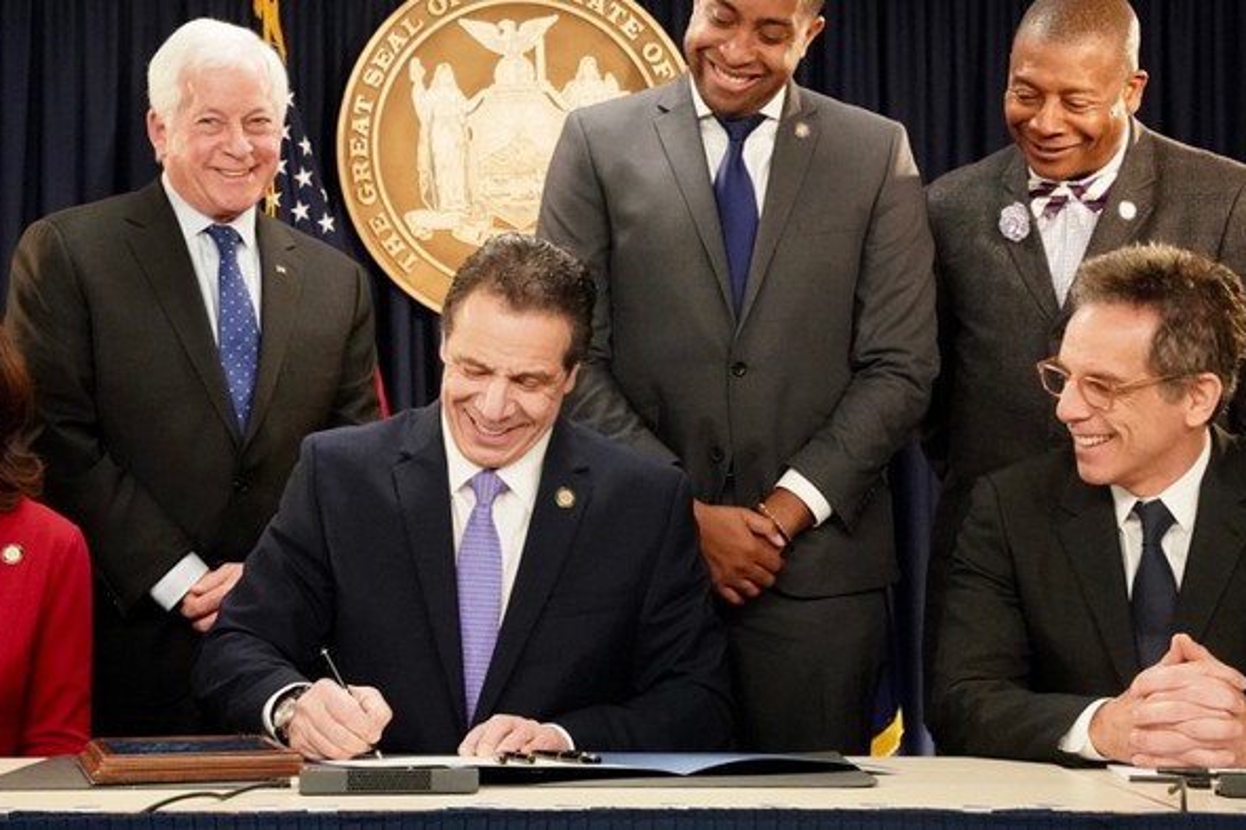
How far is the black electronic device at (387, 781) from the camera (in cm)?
242.4
